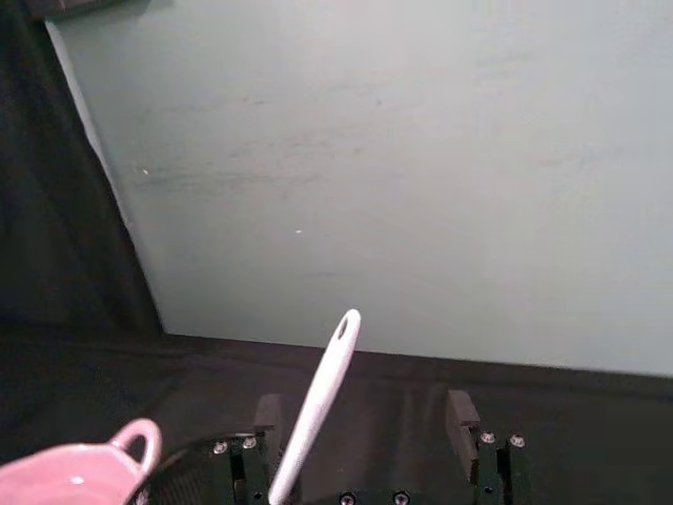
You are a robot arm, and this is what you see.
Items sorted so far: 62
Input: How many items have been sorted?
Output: 62 items have been sorted so far.
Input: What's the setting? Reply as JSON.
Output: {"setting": "an area with black cloth and a plain grey surface"}
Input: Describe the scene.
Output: A white handle with a hole near its end sticks up near the black gripper jaws. A pink dish with a looped handle sits at the lower left, next to something dark and mesh-like. Behind them are black cloth and a plain pale grey surface with a few marks.
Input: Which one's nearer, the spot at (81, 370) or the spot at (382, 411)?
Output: spot at (382, 411)
